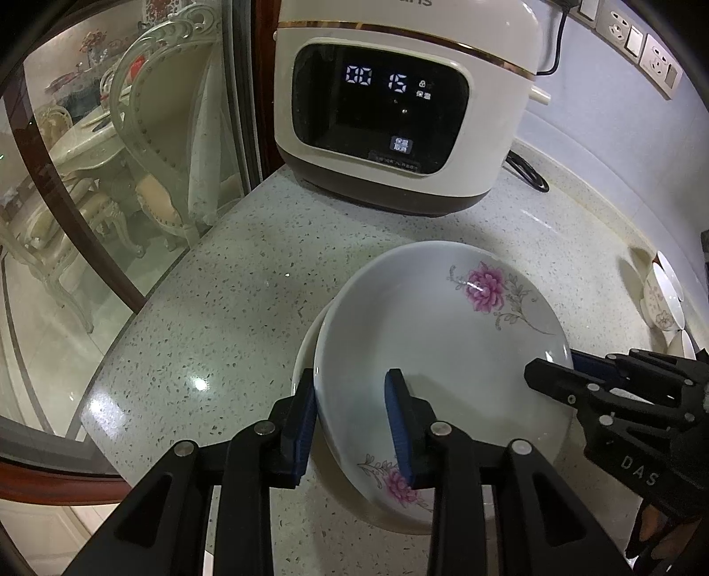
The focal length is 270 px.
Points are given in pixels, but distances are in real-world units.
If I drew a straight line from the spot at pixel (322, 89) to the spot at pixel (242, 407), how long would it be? 21.3 centimeters
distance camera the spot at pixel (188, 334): 17.8 centimeters
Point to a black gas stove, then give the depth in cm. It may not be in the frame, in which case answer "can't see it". can't see it
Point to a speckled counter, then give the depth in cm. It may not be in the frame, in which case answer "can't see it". (230, 275), 20.4 centimeters
